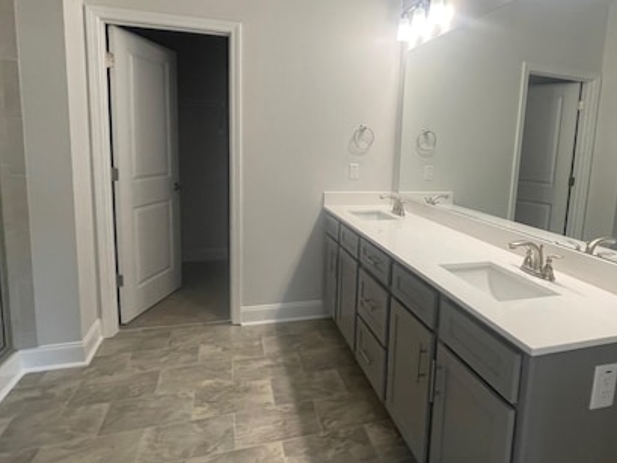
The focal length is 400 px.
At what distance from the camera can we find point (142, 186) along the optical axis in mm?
2942

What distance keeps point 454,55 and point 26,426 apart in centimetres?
282

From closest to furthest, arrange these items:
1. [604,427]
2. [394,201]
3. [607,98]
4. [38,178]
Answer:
[604,427], [607,98], [38,178], [394,201]

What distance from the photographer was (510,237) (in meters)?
1.71

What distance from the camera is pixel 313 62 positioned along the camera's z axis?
263cm

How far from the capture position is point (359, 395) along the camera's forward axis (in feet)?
7.00

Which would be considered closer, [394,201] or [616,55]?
[616,55]

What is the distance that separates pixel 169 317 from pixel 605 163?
2.87 metres

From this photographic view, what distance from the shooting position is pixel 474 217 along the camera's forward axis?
200 cm

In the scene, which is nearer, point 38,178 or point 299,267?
point 38,178

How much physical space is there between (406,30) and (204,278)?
9.21 ft

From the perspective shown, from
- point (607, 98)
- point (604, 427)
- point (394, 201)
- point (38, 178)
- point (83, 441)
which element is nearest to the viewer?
point (604, 427)

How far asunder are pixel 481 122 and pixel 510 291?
0.95 meters

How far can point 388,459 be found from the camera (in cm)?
173

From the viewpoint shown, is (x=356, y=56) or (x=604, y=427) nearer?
(x=604, y=427)

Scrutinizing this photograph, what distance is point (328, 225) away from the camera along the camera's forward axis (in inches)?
110

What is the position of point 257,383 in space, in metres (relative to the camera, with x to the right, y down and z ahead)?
(-0.25, 0.80, 2.28)

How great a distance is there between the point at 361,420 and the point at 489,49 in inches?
76.6

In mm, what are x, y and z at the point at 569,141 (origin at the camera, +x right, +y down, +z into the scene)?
(1081, -374, 1473)

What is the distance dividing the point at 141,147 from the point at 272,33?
3.92 ft

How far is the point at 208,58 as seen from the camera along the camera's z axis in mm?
4166

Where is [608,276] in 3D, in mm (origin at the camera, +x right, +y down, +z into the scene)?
(1029, 154, 1246)

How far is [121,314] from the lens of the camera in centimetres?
294
